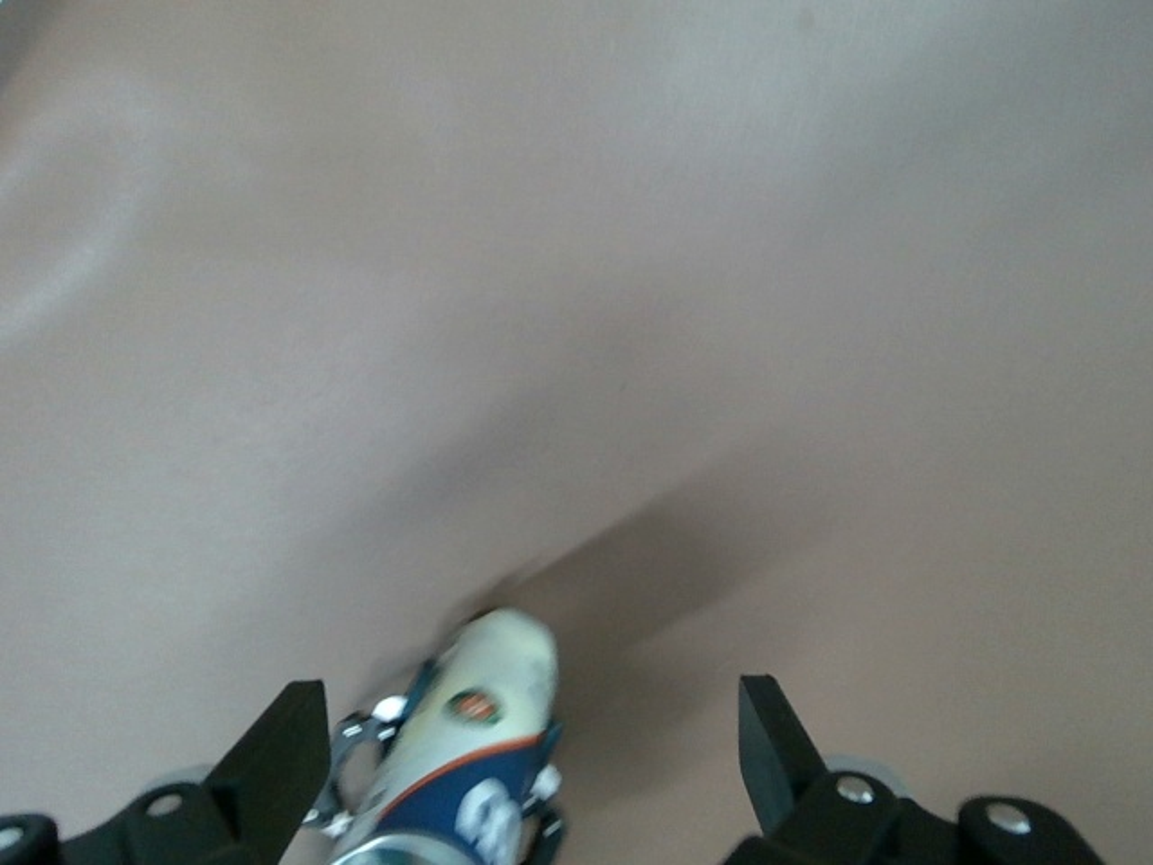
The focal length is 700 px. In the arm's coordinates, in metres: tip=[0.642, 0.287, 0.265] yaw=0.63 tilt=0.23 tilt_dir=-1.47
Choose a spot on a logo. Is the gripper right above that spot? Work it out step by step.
Logo: at (474, 707)
Spot straight below the gripper: (608, 400)
Error right in the image ~ -0.063 m
Error up in the image ~ -0.141 m
Image right, in the arm's axes = (cos(yaw), sin(yaw)) = (cos(0.63), sin(0.63)) = (0.808, 0.589)
Image up, in the arm's axes = (-sin(yaw), cos(yaw)) = (-0.589, 0.808)
Move = error right * image right + error up * image up = -0.063 * (0.808, 0.589) + (-0.141) * (-0.589, 0.808) = (0.032, -0.151) m
Target = tip + move = (0.642, 0.287) + (0.032, -0.151) = (0.674, 0.136) m
Length of the move = sqrt(0.032**2 + (-0.151)**2) = 0.154 m
Lined up (within 0.02 m)? 0.154 >= 0.02, so no
